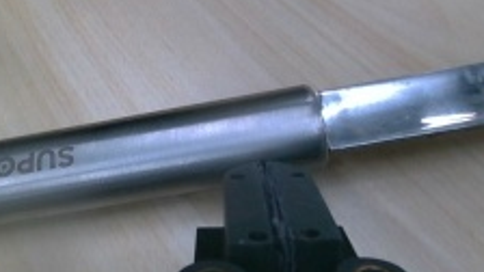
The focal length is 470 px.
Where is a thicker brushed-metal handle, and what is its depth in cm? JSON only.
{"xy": [122, 156], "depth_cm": 11.1}
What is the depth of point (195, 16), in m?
0.148
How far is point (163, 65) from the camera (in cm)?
14.1
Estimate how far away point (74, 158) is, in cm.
11.2
